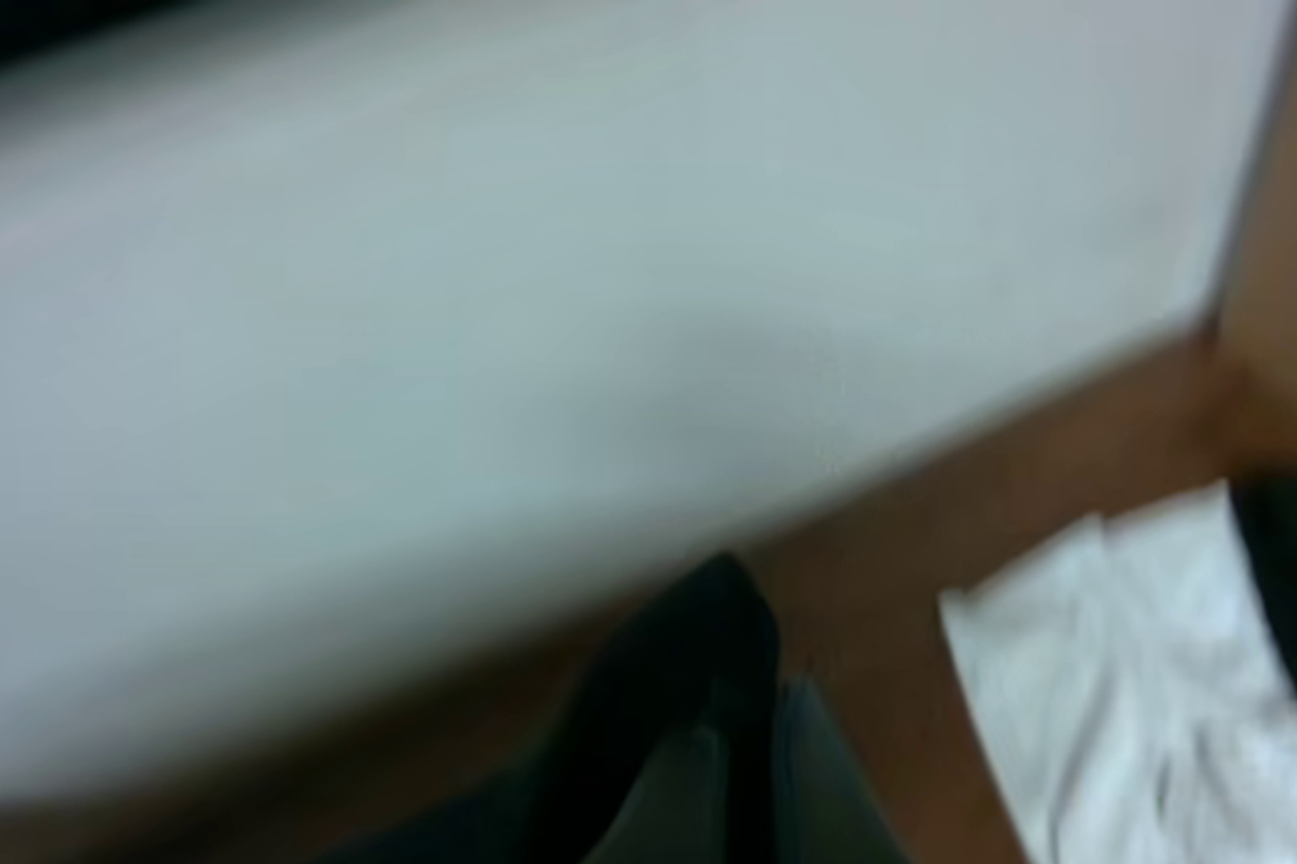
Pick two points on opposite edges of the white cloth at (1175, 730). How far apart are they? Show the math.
Physical size: about 15.6 cm
Opposite edges: (1008, 806), (1287, 681)
Size in the image = sqrt((1287 - 1008)^2 + (806 - 681)^2) = 306 px
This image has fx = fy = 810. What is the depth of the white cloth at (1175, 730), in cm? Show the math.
Depth = focal length * physical size / size in the image = 810 * 15.6 / 306 = 41.3 cm
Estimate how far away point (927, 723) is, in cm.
45.1
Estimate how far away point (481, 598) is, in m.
0.473
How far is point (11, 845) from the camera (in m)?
0.453
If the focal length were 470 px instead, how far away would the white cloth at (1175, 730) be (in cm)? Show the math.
Depth = focal length * physical size / size in the image = 470 * 15.6 / 306 = 24.0 cm
